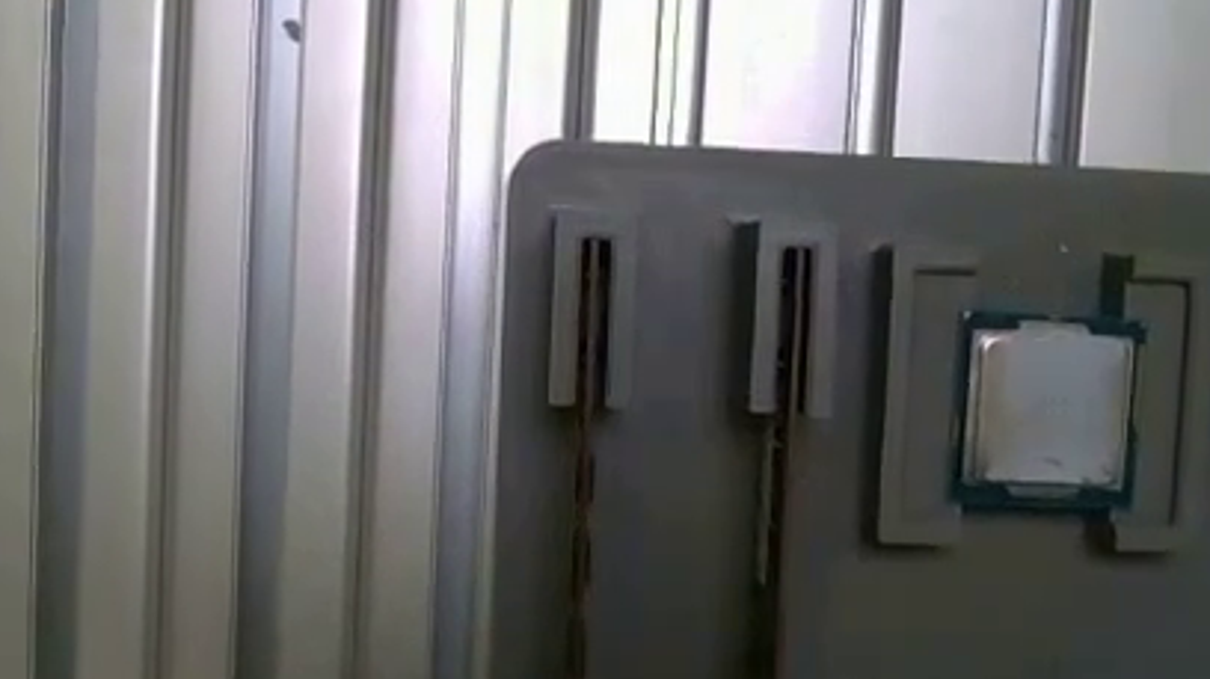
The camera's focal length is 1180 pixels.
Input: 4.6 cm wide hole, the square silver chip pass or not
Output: yep
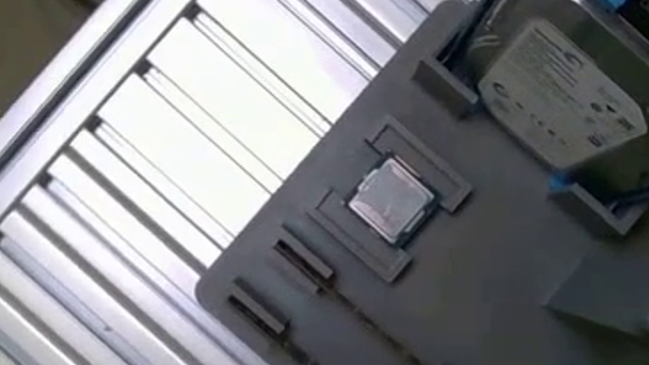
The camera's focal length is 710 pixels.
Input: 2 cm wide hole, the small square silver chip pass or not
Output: nope
